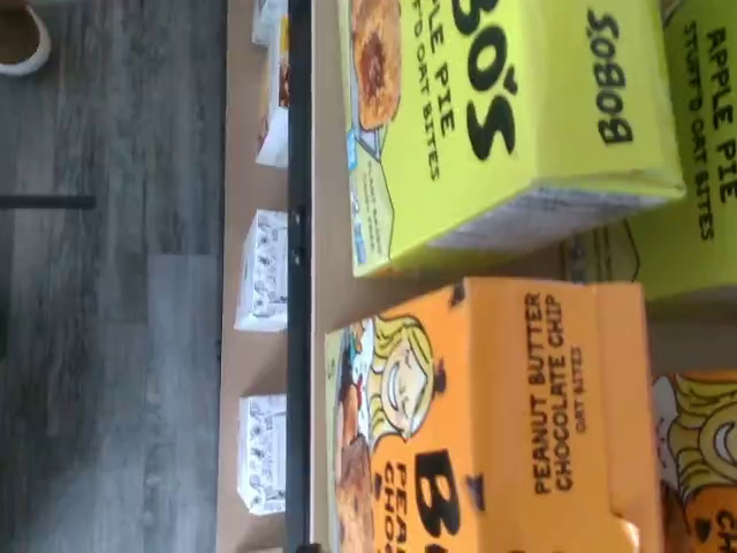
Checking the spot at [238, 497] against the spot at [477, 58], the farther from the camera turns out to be the spot at [238, 497].
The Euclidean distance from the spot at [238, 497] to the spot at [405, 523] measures 29.9 inches.
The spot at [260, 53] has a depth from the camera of 39.9 inches.
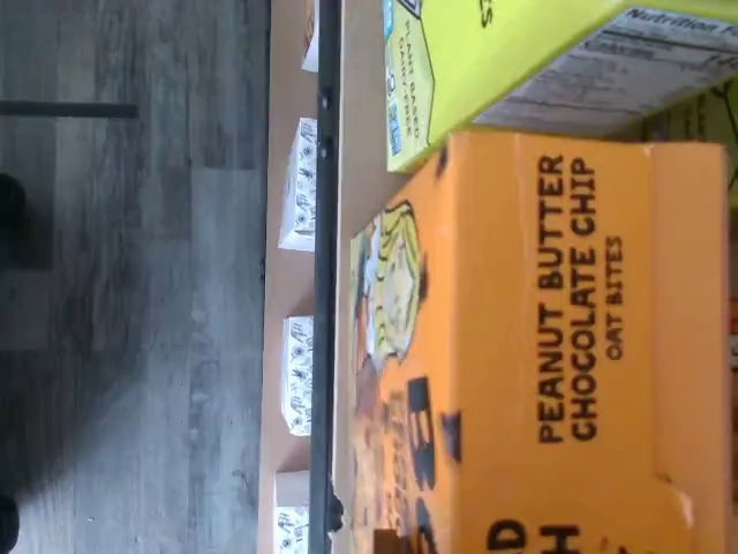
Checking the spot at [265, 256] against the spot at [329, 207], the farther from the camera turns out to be the spot at [265, 256].
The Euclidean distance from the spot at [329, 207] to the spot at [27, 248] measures 30.0 inches.
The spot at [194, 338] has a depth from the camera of 37.2 inches.
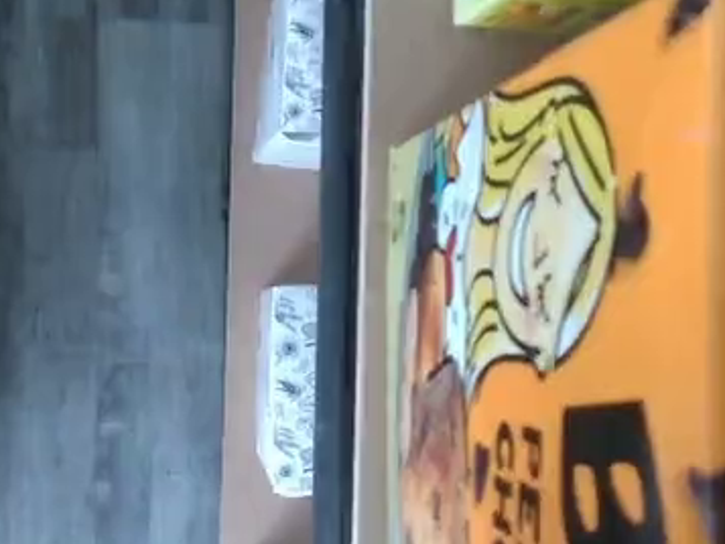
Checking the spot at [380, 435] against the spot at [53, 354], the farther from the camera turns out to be the spot at [53, 354].
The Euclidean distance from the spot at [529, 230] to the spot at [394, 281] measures 3.3 inches.
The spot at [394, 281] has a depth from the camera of 9.3 inches.
